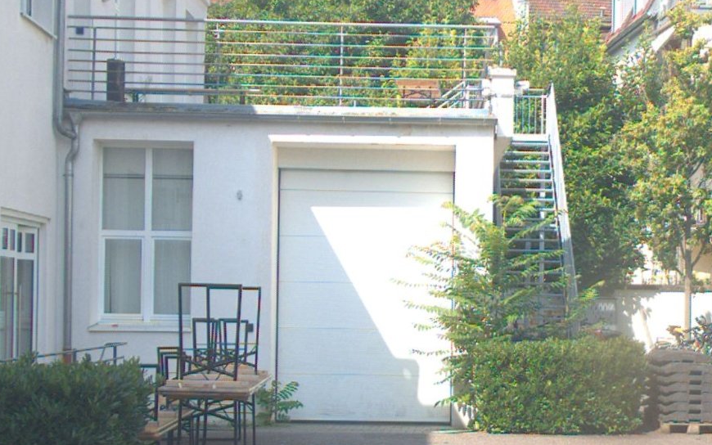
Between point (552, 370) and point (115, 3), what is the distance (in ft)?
32.6

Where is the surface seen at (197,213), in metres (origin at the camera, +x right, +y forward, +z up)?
(-2.10, 17.94, 0.10)

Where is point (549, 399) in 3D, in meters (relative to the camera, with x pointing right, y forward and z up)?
(2.29, 15.52, -2.01)

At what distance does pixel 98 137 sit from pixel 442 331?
17.2 ft

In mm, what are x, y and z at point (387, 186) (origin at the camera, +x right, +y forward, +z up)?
(439, 18565, 478)

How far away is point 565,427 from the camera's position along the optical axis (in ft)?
51.1

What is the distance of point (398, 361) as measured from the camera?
1842 cm

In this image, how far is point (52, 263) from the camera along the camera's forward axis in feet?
58.0

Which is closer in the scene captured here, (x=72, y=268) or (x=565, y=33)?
(x=72, y=268)

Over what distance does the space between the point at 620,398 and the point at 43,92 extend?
813 centimetres

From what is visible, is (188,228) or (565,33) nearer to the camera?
(188,228)

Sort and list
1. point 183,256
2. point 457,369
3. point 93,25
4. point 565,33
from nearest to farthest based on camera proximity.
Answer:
point 457,369, point 183,256, point 93,25, point 565,33

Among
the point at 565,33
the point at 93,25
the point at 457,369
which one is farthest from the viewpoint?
the point at 565,33

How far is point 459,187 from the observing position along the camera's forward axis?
1777cm

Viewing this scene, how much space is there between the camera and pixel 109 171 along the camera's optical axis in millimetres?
18703

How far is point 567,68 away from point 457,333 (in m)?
13.0

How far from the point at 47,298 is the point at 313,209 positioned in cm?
370

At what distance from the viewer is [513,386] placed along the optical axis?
15606mm

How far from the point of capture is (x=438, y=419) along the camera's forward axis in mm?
18315

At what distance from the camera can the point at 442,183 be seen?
1852cm

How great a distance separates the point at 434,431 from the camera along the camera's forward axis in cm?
1631

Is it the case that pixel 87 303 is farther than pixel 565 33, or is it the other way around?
pixel 565 33

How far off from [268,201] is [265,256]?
691mm
